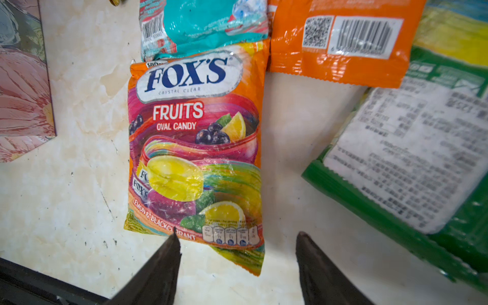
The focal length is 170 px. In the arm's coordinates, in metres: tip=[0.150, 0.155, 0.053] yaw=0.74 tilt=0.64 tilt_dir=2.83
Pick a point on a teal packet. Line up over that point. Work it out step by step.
Teal packet: at (203, 23)
Going straight down, the gripper lands at: (246, 227)
Error right in the picture ≈ -0.028 m
Error up in the picture ≈ 0.135 m
Picture right, in the arm's axes = (cos(yaw), sin(yaw)) = (cos(0.74), sin(0.74)) = (0.738, 0.674)
Picture up, in the arm's axes = (-sin(yaw), cos(yaw)) = (-0.674, 0.738)
Move = error right · picture right + error up · picture up = -0.028 · (0.738, 0.674) + 0.135 · (-0.674, 0.738) = (-0.112, 0.081) m
New position = tip + move = (0.150, 0.155) + (-0.112, 0.081) = (0.038, 0.236) m
Length of the move = √((-0.112)² + 0.081²) = 0.138 m
Lined up before moving (within 0.02 m)? 0.138 ≥ 0.02, so no
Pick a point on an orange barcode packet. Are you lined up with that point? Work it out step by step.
Orange barcode packet: at (340, 42)
Going straight down, the gripper lands at: (246, 227)
Error right in the picture ≈ 0.059 m
Error up in the picture ≈ 0.106 m
Picture right, in the arm's axes = (cos(yaw), sin(yaw)) = (cos(0.74), sin(0.74)) = (0.738, 0.674)
Picture up, in the arm's axes = (-sin(yaw), cos(yaw)) = (-0.674, 0.738)
Move = error right · picture right + error up · picture up = 0.059 · (0.738, 0.674) + 0.106 · (-0.674, 0.738) = (-0.028, 0.118) m
New position = tip + move = (0.150, 0.155) + (-0.028, 0.118) = (0.122, 0.273) m
Length of the move = √((-0.028)² + 0.118²) = 0.121 m
Lined up (within 0.02 m)? 0.121 ≥ 0.02, so no
